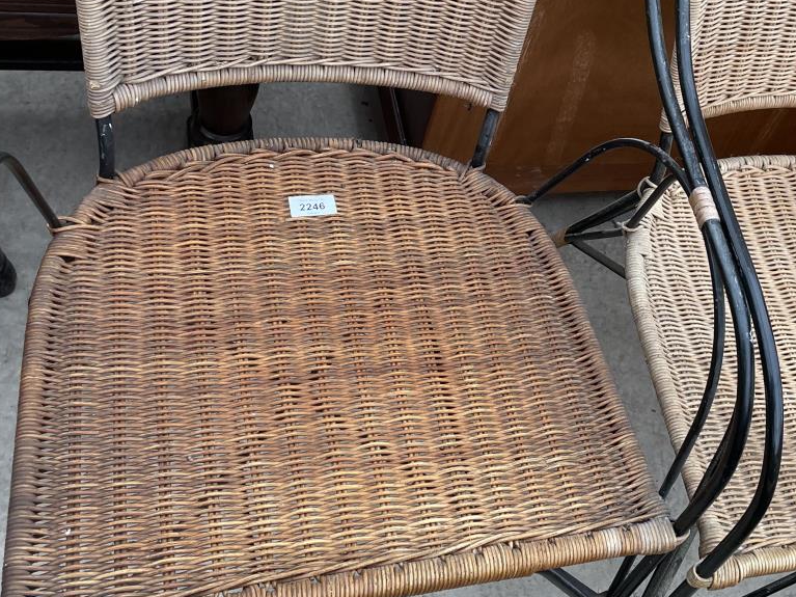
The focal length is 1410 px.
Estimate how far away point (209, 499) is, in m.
0.995
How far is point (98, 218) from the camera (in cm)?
113.5
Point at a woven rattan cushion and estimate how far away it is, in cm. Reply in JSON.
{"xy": [303, 402], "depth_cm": 106.6}
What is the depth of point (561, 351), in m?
1.153
